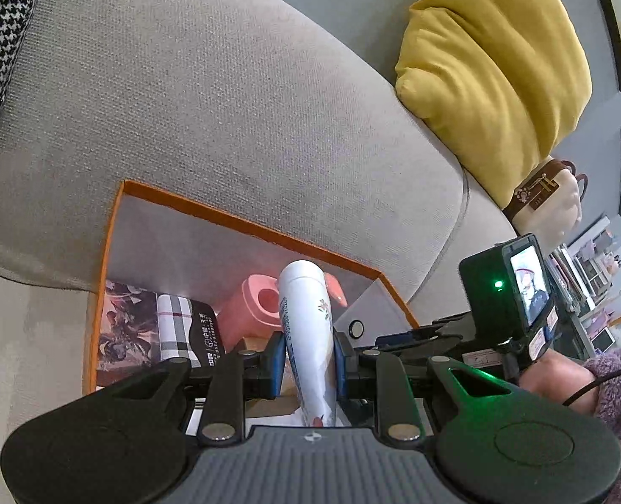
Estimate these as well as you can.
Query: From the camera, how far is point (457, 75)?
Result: 33.6 cm.
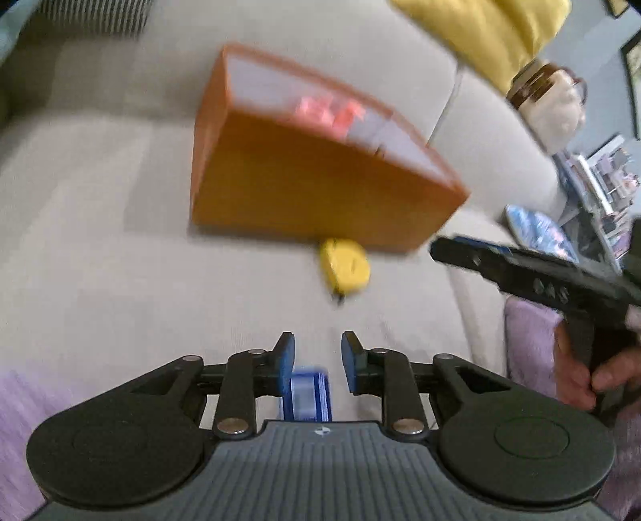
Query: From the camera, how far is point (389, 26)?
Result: 35.5 cm.
